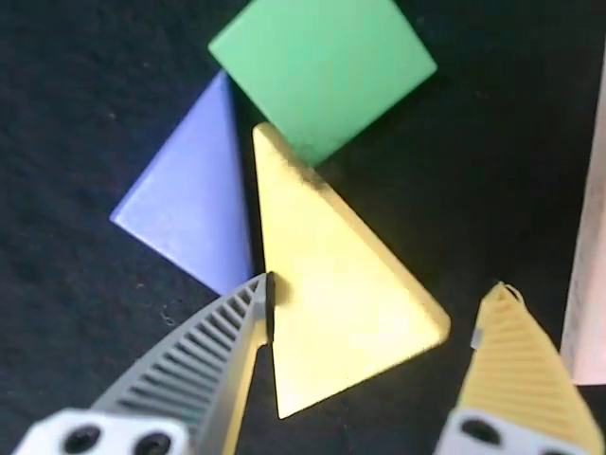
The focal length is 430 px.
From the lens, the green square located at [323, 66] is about 9.4 cm away.
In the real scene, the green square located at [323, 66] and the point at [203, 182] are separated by 3.9 cm, point to point.
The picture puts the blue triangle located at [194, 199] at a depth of 10.7 cm.
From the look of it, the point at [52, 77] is 10.0 cm from the camera.
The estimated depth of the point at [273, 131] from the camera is 10.9 cm.
